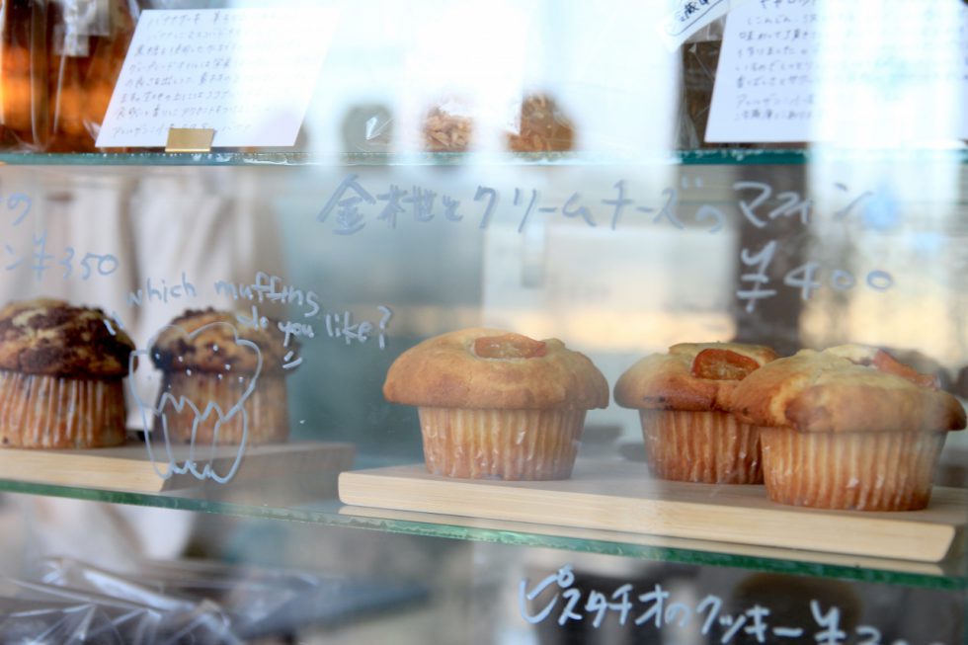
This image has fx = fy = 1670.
Tell me the distance between the camera and the chocolate chip muffin at [220, 380].
[A] 76.3 centimeters
[B] 116.7 centimeters
[C] 178.6 centimeters
A
depth of the muffin dome top at [494, 373]
[A] 33.2 centimeters
[B] 23.2 centimeters
[C] 68.0 centimeters
[D] 47.5 centimeters
C
Grasp planning: width of the chocolate chip muffin at [220, 380]?
[A] 13.3 centimeters
[B] 2.4 centimeters
[C] 7.5 centimeters
[D] 4.2 centimeters
C
Say the depth of the handwritten sign card at [219, 75].
[A] 48.5 centimeters
[B] 71.0 centimeters
B
Determine the length of the muffin dome top at [494, 373].
[A] 20.7 centimeters
[B] 13.6 centimeters
[C] 8.9 centimeters
[D] 31.5 centimeters
C
Compute the real length of the muffin paper liner at [849, 469].
[A] 11.6 centimeters
[B] 3.5 centimeters
[C] 6.4 centimeters
[D] 21.0 centimeters
C
What size is the handwritten sign card at [219, 75] along its longest edge?
[A] 9.4 centimeters
[B] 13.7 centimeters
A
